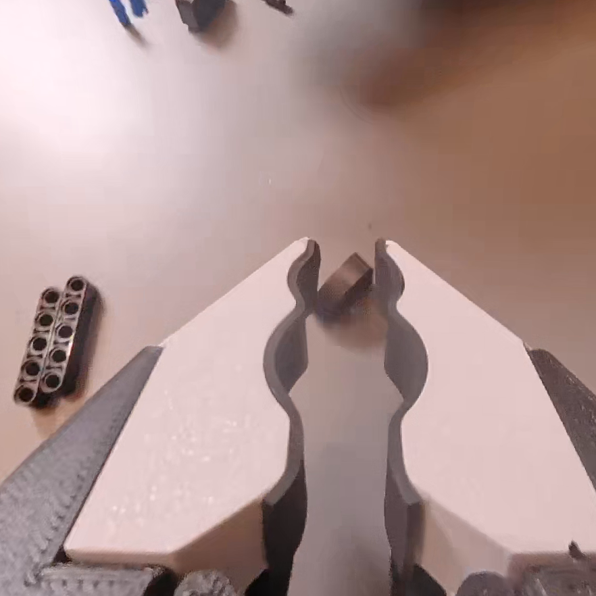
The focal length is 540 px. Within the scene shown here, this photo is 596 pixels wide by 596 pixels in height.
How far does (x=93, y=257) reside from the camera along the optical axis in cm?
20.1

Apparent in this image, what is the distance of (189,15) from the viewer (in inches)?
8.81

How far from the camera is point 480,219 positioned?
19.0cm

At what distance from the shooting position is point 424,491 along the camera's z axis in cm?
7.0

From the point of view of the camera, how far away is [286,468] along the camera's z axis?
0.075 meters

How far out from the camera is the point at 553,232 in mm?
185

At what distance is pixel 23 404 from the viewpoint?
178 millimetres

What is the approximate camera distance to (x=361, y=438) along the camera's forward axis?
16.9 cm

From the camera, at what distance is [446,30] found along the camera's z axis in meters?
0.220
